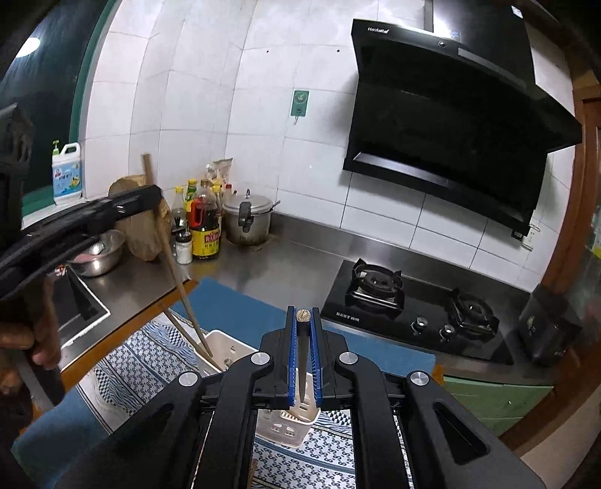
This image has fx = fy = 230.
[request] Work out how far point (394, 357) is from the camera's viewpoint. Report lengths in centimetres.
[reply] 47.6 cm
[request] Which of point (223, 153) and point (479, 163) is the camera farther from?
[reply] Point (223, 153)
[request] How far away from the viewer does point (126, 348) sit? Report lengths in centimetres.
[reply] 37.5 cm
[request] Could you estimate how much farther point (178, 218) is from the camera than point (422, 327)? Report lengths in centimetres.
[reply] 13.3 cm
